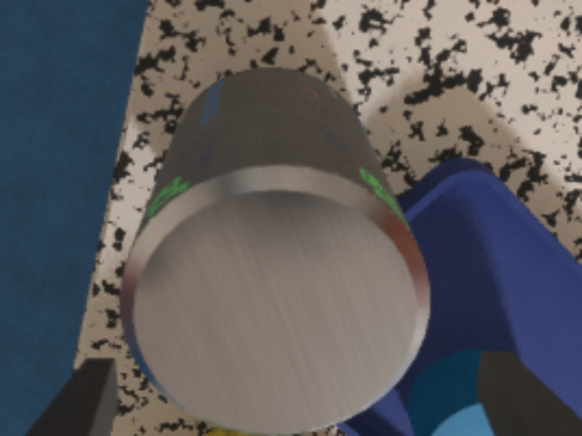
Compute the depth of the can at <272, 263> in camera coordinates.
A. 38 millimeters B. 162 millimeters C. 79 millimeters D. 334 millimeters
B
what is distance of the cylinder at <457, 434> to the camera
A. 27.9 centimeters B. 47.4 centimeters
A
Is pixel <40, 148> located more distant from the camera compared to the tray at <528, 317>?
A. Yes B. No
A
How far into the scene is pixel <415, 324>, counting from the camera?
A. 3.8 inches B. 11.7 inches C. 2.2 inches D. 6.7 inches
D
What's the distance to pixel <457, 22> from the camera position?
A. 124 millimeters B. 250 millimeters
B
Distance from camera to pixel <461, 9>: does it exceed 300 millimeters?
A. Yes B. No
B
